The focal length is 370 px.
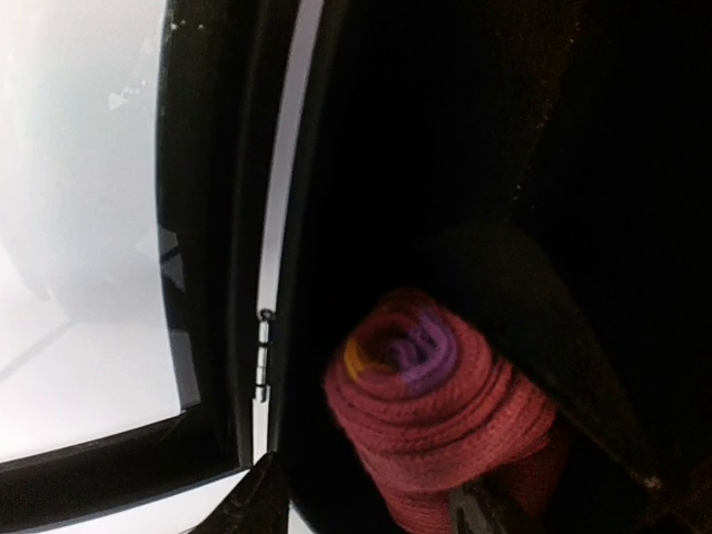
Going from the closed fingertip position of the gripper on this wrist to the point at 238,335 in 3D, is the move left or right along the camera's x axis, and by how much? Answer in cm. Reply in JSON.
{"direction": "left", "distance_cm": 3.0}

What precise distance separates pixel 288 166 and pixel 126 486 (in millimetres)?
113

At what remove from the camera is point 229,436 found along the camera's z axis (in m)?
0.108

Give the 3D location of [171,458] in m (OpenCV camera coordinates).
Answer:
(-0.065, 0.060, 0.104)

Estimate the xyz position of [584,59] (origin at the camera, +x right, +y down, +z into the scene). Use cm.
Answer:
(5.9, -5.9, 7.8)

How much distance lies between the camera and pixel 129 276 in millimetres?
77

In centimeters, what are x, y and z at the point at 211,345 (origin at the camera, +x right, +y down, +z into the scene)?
(-3.9, 1.7, 8.9)

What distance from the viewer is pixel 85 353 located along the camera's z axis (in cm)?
7.9

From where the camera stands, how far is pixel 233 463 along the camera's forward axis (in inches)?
4.43

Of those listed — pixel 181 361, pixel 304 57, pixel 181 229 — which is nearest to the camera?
pixel 304 57

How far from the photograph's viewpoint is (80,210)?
0.063 metres

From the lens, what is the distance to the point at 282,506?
0.288 ft

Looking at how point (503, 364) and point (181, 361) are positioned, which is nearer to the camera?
point (503, 364)

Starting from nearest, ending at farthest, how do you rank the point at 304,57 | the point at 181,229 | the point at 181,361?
the point at 304,57
the point at 181,229
the point at 181,361

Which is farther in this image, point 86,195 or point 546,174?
point 546,174

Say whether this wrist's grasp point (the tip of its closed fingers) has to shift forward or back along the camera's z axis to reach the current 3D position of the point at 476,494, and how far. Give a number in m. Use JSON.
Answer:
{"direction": "back", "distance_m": 0.022}

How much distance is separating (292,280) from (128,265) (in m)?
0.042

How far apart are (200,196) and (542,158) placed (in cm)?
8.9

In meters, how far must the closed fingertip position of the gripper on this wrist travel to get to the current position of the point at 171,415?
0.066

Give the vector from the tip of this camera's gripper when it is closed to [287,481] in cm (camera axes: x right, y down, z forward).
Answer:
(-2.4, 0.7, 0.6)

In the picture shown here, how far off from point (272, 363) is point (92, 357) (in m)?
0.051

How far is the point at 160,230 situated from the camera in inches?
2.88

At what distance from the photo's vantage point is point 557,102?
0.286 ft

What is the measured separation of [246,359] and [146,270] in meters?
0.033

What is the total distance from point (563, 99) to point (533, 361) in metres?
0.074

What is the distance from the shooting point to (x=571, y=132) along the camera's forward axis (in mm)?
87
